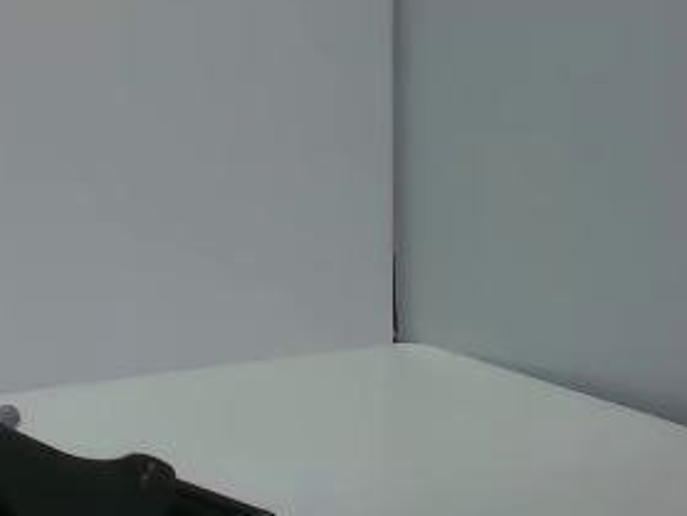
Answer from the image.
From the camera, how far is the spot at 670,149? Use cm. The range from the camera to the spot at 670,149 is 78.2 cm.
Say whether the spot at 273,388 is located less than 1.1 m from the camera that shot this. yep
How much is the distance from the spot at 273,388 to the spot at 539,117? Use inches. Measured in 3D, the distance from the spot at 273,388 to the spot at 539,117 is 8.6 in.
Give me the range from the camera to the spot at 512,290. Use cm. Looking through the camera, the spot at 512,290 is about 90.0 cm away.
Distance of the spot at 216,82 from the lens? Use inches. From where the picture was taken, the spot at 216,82 is about 35.4 in away.
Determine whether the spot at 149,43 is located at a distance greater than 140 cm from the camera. nope
